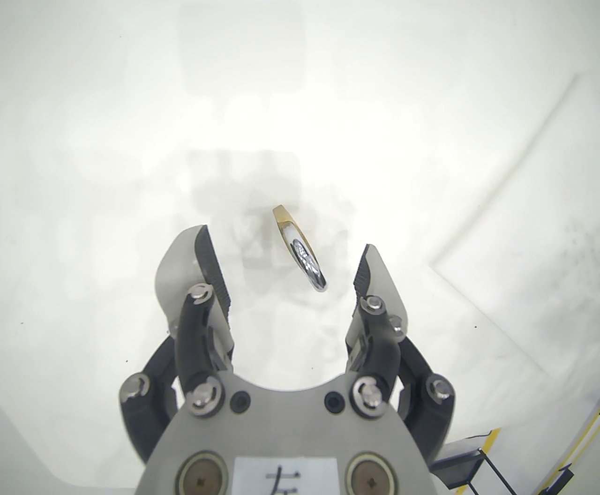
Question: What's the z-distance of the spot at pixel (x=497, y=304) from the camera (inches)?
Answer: Depth: 8.1 in.

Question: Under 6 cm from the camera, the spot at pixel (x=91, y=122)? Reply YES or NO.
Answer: NO

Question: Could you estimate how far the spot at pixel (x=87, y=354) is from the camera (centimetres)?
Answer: 17.6 cm.

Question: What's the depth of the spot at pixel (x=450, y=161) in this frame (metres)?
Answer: 0.156 m, roughly.

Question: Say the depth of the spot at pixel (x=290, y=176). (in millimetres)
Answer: That's 148 mm.

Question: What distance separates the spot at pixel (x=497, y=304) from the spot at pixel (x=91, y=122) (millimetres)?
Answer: Around 353 mm, point to point.

